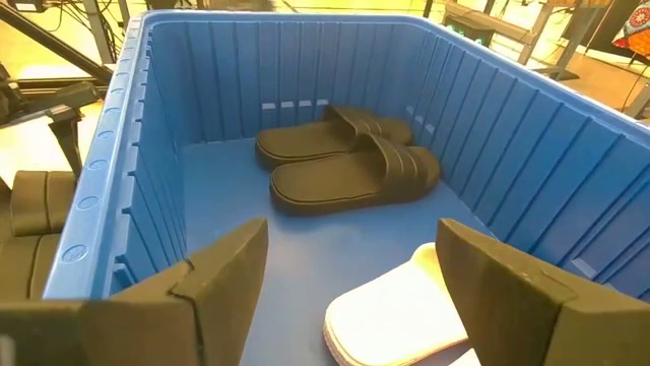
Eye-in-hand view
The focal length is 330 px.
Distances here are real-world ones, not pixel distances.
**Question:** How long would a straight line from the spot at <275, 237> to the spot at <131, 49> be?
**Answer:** 0.251 meters.

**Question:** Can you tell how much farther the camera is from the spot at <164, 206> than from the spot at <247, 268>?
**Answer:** 0.187 meters.

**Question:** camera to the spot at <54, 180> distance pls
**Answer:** 0.363 meters.

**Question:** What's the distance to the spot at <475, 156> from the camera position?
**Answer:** 0.449 meters.

